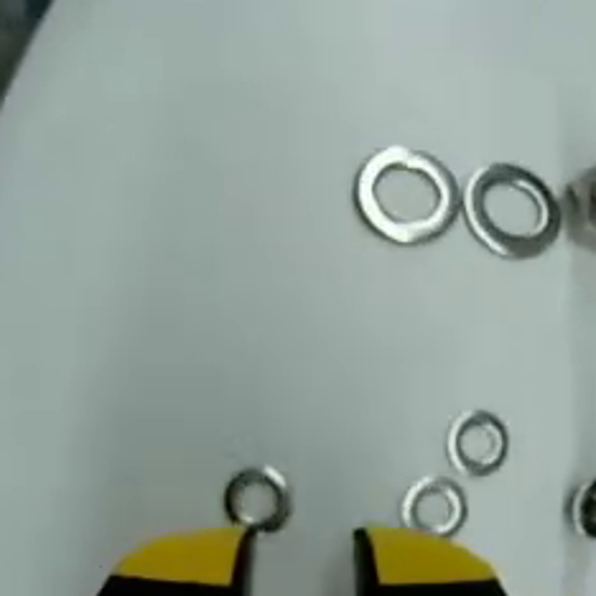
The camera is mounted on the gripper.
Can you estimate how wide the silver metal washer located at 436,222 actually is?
3.5 cm or so.
